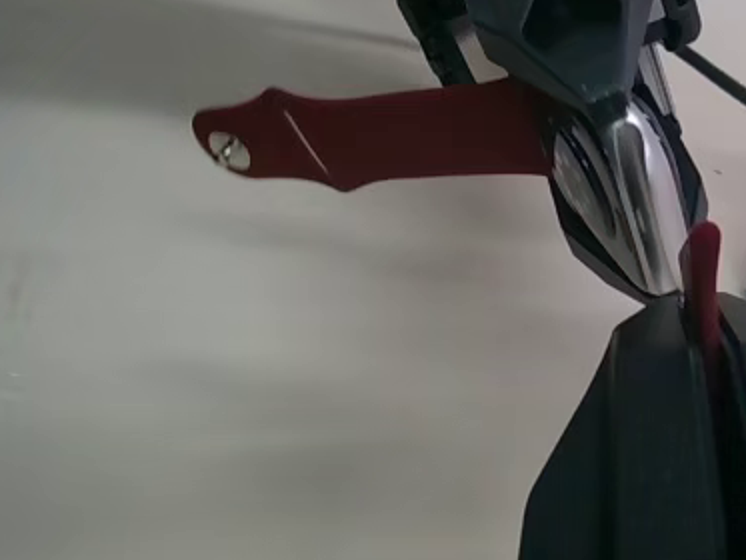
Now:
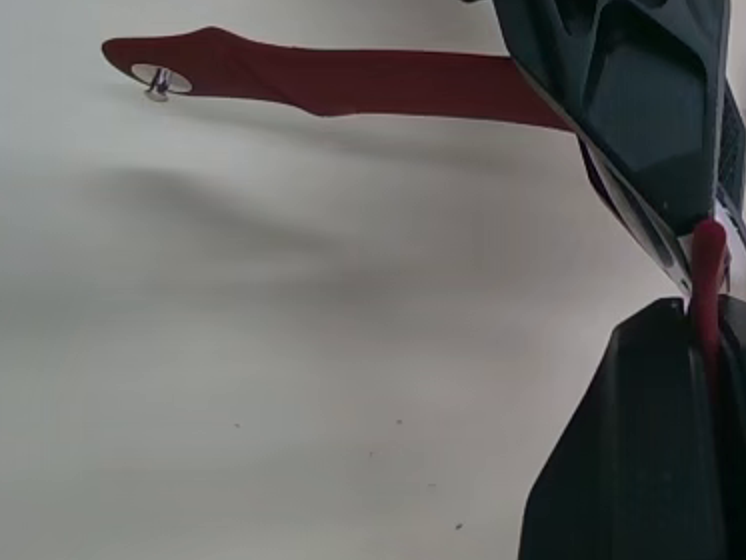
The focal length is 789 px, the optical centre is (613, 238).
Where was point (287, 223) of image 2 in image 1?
[376, 425]
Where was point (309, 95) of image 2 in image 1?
moved
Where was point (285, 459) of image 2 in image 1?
out of view
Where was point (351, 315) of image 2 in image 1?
[430, 497]
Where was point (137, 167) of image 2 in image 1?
[262, 391]
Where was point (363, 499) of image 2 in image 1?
out of view
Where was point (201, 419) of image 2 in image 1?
out of view
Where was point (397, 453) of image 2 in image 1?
out of view
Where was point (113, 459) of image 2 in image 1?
out of view
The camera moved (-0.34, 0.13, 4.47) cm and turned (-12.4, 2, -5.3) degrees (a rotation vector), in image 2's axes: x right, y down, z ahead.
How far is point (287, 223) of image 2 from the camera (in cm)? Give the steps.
In image 1: (376, 425)
Lens distortion: small
Corrected for the turn = (376, 425) rotated by (12.4, -2, 5.3) degrees = (343, 229)
Shift in x = 343 - 287 = 56 px
Pixels from centre = 343 - 613 = -270 px
Depth = (focal length × move right - pixels from centre × move ahead) / shift = (789 × (-0.34) - (-270) × 4.47) / 56 = (-268.26 - (-1206.9)) / 56 = 938.64 / 56 = 16.8 cm
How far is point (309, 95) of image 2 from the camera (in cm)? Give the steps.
In image 1: it moved, so can't triangulate
Depth by eye ≈ 13.6 cm
